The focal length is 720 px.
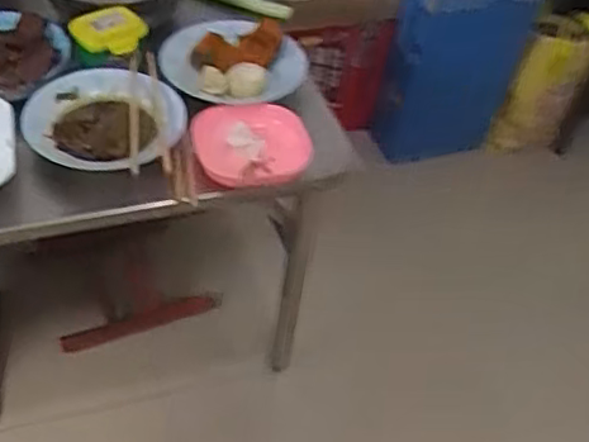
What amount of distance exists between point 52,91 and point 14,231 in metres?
0.224

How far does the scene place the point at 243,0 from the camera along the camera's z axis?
1.221 metres

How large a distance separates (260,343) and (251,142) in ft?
2.060

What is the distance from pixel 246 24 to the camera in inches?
43.85

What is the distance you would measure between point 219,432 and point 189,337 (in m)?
0.205

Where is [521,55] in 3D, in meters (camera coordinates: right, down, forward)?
(0.506, -0.367, 1.739)

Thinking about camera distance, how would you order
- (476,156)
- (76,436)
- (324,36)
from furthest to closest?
(476,156) → (324,36) → (76,436)

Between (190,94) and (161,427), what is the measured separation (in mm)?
704

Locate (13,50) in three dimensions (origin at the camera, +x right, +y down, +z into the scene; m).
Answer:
(-0.412, -0.248, 1.058)

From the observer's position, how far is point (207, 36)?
1.074 meters

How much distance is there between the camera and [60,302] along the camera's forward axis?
1.435 m

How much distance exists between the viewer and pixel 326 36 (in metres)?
1.687

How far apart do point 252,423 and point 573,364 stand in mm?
1015

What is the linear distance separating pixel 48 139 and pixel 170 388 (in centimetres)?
67.5

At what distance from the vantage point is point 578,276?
202.3 cm

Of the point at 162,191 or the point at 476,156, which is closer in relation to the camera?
the point at 162,191

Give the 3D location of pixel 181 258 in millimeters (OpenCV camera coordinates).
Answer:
(-237, 80, 1484)

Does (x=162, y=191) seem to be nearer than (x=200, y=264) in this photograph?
Yes

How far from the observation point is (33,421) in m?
1.361

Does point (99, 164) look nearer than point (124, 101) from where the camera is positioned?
Yes

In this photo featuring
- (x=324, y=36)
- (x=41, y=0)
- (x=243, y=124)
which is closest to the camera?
(x=243, y=124)

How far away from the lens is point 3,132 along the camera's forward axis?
2.965 ft

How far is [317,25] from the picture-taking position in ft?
5.495
